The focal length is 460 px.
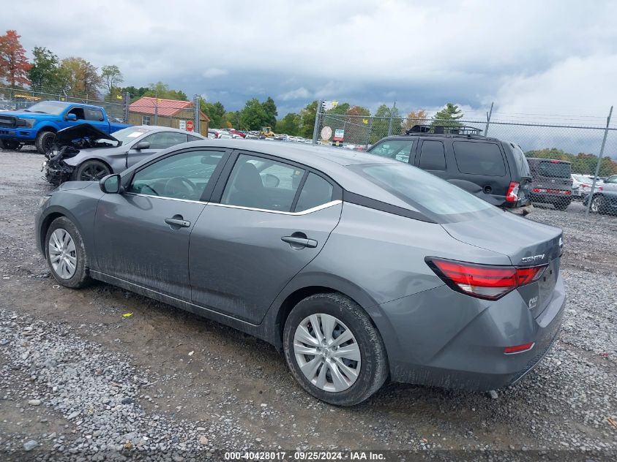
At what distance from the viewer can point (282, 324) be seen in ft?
9.88

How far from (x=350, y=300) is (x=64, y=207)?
2914 millimetres

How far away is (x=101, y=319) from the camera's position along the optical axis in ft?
12.4

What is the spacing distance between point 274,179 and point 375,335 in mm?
1271

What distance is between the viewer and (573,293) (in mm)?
5402

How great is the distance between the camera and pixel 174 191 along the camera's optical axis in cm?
361

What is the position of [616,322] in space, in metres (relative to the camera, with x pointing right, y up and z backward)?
(3.07, -0.91, -4.55)

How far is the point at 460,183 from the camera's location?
6.21 metres

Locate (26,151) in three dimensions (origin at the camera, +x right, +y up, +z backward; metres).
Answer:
(-10.72, 3.02, -17.38)

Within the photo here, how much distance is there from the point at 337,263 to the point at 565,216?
1324 cm

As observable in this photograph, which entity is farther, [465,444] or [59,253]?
[59,253]

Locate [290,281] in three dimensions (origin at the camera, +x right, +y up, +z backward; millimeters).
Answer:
(-113, -313, -2812)

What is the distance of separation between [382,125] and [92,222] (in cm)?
1333

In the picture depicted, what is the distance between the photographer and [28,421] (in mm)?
2488

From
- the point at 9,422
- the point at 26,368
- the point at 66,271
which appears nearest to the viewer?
the point at 9,422

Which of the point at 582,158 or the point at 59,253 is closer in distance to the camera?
the point at 59,253

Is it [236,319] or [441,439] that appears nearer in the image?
[441,439]

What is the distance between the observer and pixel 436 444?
2.56 m

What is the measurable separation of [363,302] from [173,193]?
1.86 metres

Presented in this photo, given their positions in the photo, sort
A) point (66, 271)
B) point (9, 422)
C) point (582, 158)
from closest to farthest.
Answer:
point (9, 422), point (66, 271), point (582, 158)

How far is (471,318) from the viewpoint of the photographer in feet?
7.66

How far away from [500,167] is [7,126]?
15273 millimetres

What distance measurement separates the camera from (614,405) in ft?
10.0
